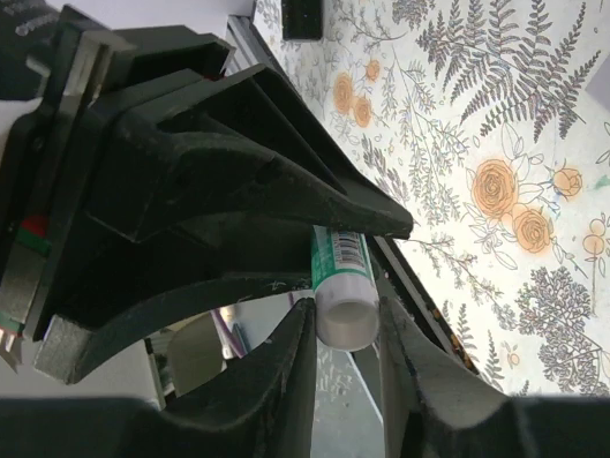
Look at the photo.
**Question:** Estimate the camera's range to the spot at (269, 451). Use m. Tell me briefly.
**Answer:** Maybe 0.058 meters.

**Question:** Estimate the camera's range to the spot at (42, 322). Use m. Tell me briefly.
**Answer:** Maybe 0.117 meters.

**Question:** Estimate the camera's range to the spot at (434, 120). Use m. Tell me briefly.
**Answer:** Maybe 0.374 meters.

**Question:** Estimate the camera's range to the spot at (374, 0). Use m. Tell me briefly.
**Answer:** Maybe 0.429 meters.

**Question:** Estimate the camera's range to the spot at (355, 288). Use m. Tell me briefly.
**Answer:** Maybe 0.139 meters.

